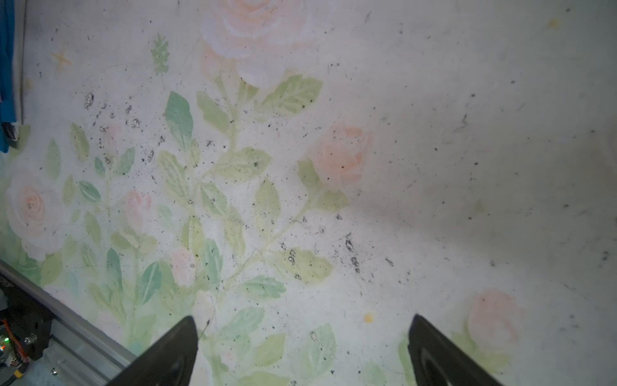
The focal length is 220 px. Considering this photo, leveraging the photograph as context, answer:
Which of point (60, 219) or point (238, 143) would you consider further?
point (60, 219)

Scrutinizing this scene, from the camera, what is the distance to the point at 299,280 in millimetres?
192

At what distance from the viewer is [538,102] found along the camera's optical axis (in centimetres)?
14.0

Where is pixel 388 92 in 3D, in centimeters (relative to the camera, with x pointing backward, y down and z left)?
(-16.2, -7.8, -6.4)

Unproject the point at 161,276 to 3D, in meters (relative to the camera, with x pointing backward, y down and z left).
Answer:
(-0.232, 0.073, 0.152)

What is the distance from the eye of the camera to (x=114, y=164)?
23.7 cm

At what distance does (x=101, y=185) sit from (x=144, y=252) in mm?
89

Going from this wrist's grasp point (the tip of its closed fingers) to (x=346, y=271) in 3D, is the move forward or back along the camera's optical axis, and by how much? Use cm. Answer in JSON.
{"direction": "forward", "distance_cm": 8.7}

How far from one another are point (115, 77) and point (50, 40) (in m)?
0.10

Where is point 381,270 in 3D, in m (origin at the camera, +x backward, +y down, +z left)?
(-0.173, 0.050, -0.063)

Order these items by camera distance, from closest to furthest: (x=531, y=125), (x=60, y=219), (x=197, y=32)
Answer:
(x=531, y=125)
(x=197, y=32)
(x=60, y=219)

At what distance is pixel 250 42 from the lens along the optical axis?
186 mm

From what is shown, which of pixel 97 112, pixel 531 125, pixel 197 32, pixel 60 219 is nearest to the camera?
pixel 531 125

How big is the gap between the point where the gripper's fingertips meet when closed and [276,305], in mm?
114

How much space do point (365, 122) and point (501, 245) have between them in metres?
0.13

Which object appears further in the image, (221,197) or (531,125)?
(221,197)

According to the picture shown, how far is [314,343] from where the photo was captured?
0.19m

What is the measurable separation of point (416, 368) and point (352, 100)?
0.16m

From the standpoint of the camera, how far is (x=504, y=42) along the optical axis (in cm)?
14.2

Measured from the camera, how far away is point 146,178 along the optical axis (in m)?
0.23

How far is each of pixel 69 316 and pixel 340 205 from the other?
1.232 ft

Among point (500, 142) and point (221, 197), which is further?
point (221, 197)

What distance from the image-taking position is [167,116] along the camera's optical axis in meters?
0.21

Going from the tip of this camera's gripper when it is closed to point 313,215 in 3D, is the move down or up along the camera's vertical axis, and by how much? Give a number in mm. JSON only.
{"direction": "up", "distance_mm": 41}

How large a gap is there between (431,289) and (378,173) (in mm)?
92

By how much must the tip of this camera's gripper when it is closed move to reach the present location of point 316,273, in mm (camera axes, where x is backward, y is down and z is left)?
(-93, 6, -13)

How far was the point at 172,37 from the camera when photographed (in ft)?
0.67
